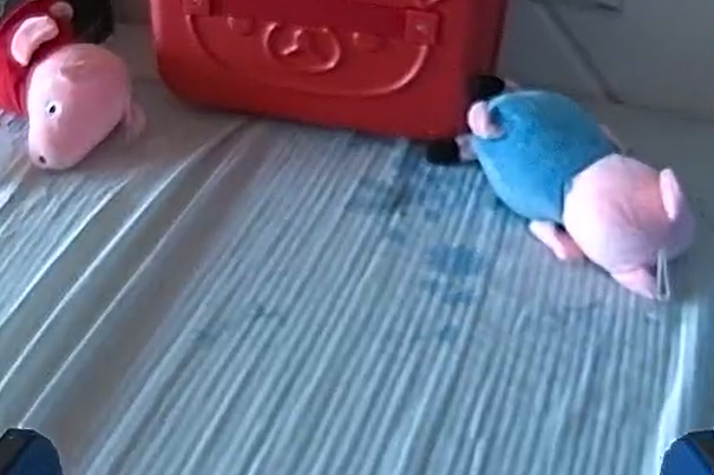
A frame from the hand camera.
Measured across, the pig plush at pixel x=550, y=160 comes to 9.3 centimeters.
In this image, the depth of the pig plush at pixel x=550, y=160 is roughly 51.0 centimeters.
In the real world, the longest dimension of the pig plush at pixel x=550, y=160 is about 18.2 centimeters.
